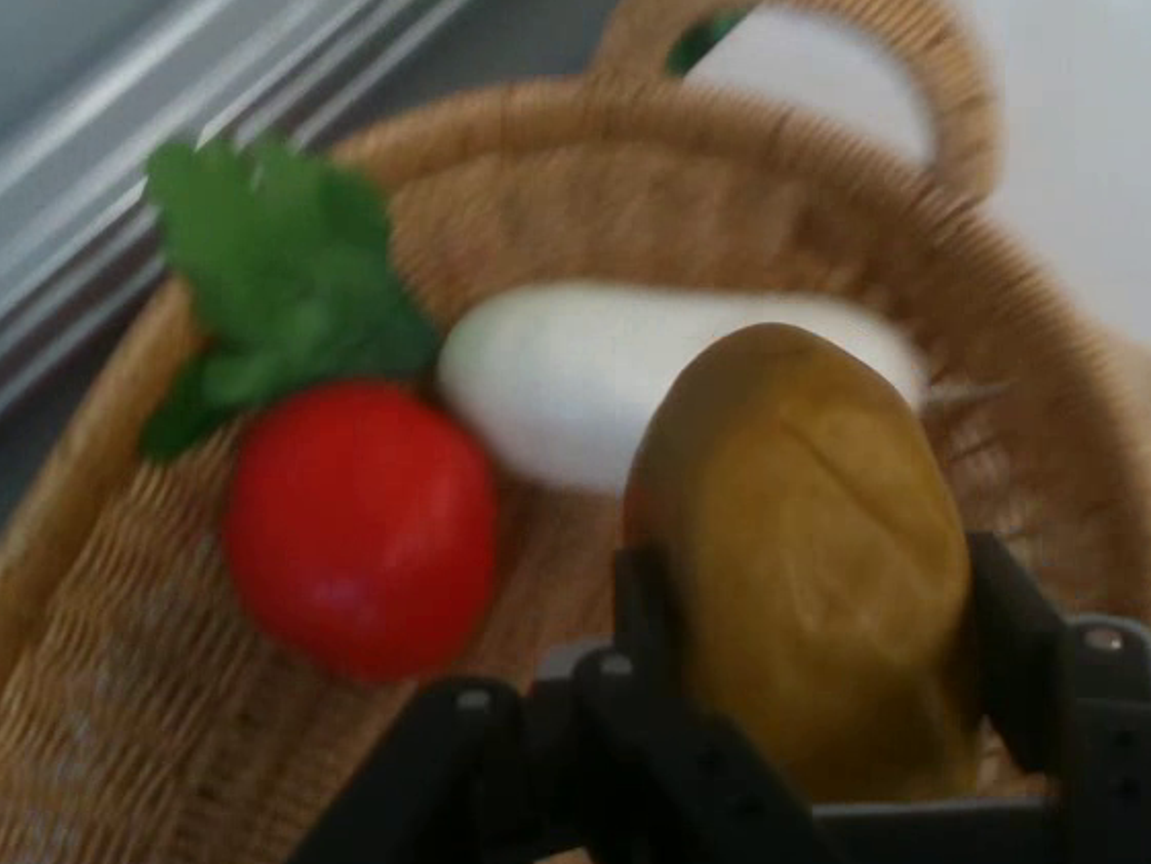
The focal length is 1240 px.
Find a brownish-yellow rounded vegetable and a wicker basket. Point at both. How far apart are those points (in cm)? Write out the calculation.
Brownish-yellow rounded vegetable: pixel (809, 557), depth ≈ 15.8 cm
Wicker basket: pixel (93, 733), depth ≈ 29.4 cm
Gap in the image plane ≈ 15.5 cm
Depth gap = 29.4 − 15.8 = 13.6 cm
Total distance = √(gap in the image plane² + depth gap²) = √(15.5² + 13.6²) = 20.6 cm
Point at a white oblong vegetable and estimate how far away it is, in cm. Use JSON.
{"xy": [565, 372], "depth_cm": 30.7}
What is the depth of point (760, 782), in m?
0.107
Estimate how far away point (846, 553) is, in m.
0.159
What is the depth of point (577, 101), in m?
0.332
